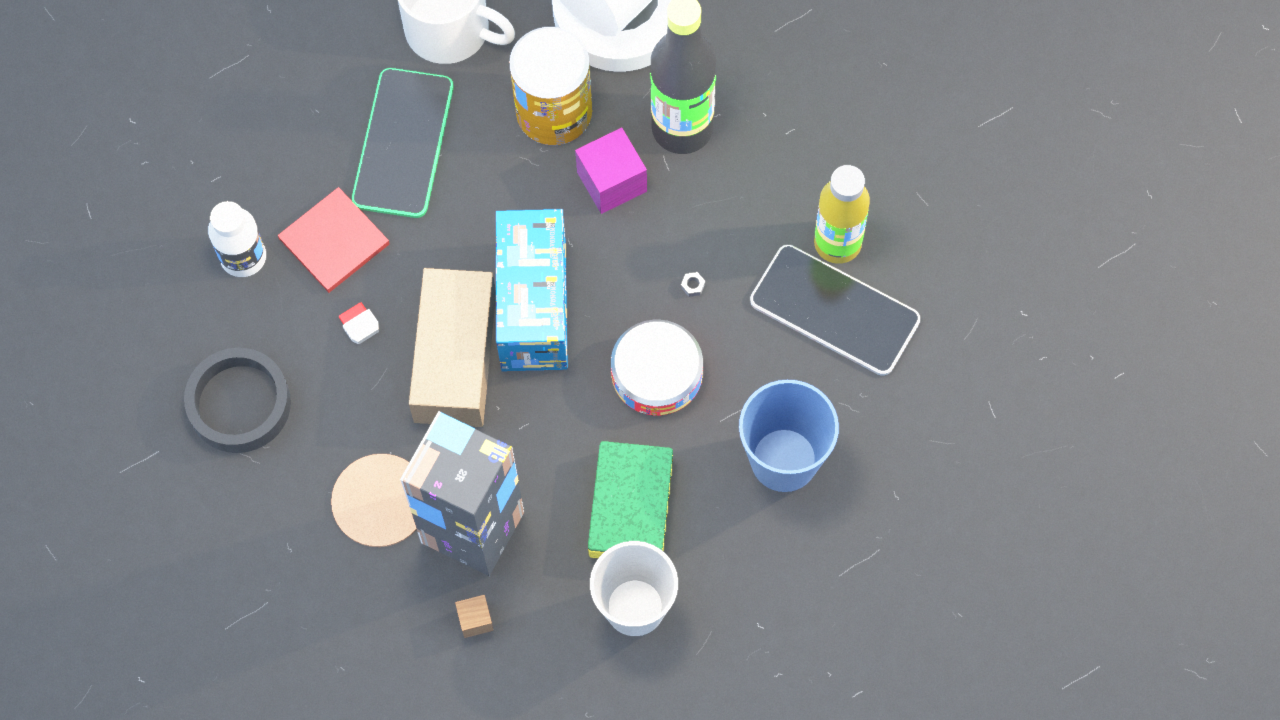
Prompt: How far into the scene is the bottle at column 236, row 240, counting from the camera?
(A) 1.15 m
(B) 2.29 m
Response: (B)

Prompt: What's the distance to the plug at column 359, row 323 from the camera position?
(A) 0.25 m
(B) 0.52 m
(C) 2.33 m
(D) 1.10 m
Response: (C)

Prompt: Where along the depth axis is the can at column 656, row 367, counting from the camera?
(A) 2.28 m
(B) 1.23 m
(C) 7.84 m
(D) 4.23 m
Response: (A)

Prompt: distance the plug at column 359, row 323 and the nut at column 693, row 278
(A) 0.54 m
(B) 0.91 m
(C) 0.19 m
(D) 0.32 m
Response: (D)

